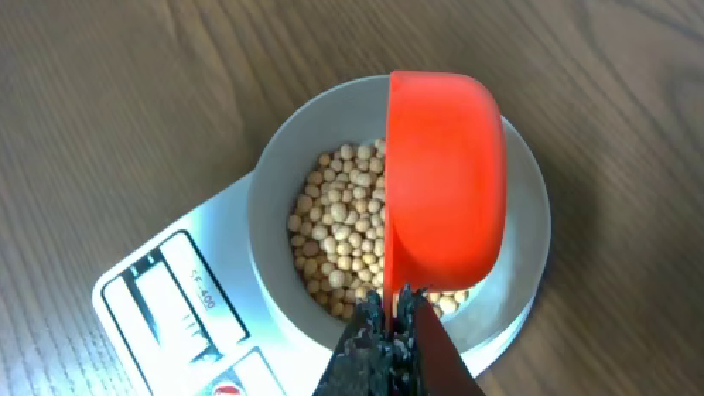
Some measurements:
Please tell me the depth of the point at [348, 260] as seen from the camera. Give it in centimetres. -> 20.6 centimetres
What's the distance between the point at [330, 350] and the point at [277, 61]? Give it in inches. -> 7.8 inches
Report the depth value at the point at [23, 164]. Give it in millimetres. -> 289 millimetres
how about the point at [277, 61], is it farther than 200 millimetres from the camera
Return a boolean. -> true
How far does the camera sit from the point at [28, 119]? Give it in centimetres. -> 29.8 centimetres
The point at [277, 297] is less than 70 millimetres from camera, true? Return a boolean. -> false
